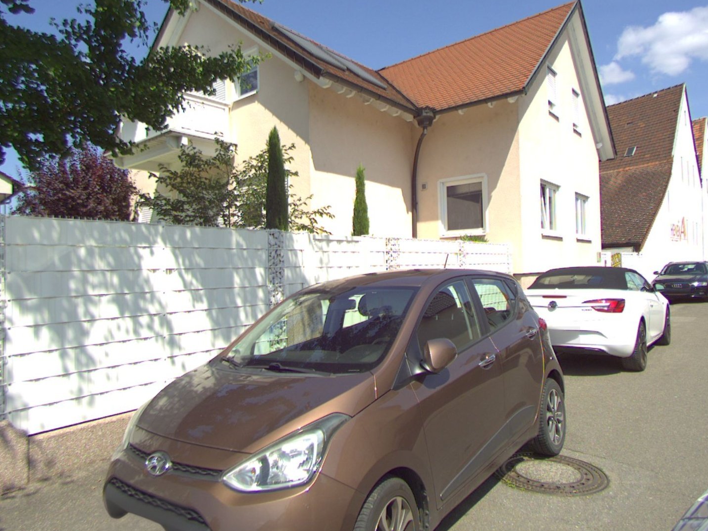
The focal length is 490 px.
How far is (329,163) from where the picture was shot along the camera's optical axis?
1040 centimetres

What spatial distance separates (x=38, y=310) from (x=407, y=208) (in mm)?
10085

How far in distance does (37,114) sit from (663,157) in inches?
1108

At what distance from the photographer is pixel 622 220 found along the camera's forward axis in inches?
884

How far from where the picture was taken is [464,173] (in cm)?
1218

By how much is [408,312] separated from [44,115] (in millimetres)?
4710

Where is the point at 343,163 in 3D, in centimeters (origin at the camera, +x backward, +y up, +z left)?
(-1073, 214, 24)

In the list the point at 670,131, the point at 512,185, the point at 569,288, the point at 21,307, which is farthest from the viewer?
the point at 670,131

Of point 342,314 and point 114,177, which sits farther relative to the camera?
point 114,177

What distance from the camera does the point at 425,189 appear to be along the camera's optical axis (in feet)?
42.2

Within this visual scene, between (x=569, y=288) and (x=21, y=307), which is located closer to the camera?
(x=21, y=307)

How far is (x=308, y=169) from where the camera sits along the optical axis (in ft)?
32.6

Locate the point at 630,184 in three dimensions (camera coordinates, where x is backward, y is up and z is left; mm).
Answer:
(-24980, 3812, -13413)

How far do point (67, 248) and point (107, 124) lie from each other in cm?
244

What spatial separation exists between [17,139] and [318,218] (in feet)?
18.5

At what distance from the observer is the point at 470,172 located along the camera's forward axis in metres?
12.1

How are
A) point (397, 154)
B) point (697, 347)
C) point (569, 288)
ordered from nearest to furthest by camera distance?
point (569, 288) → point (697, 347) → point (397, 154)

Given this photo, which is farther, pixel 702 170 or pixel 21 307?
pixel 702 170

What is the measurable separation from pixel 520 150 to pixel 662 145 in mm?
19472

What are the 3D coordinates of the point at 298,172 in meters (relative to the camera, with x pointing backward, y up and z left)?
(-10.13, 1.86, 1.16)

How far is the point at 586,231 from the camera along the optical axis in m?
16.4

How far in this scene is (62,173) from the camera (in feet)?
42.1

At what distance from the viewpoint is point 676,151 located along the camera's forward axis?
1004 inches
